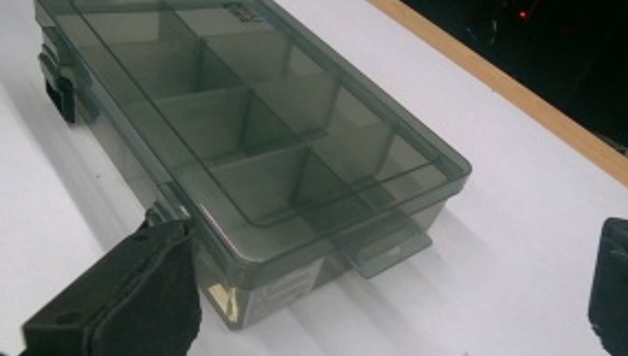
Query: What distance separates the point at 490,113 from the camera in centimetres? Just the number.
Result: 38.4
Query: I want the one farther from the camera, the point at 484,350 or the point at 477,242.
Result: point at 477,242
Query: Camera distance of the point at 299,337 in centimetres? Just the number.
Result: 19.1
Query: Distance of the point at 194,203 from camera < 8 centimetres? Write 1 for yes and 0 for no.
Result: 0
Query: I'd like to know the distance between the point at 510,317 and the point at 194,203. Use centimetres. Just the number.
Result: 16.1
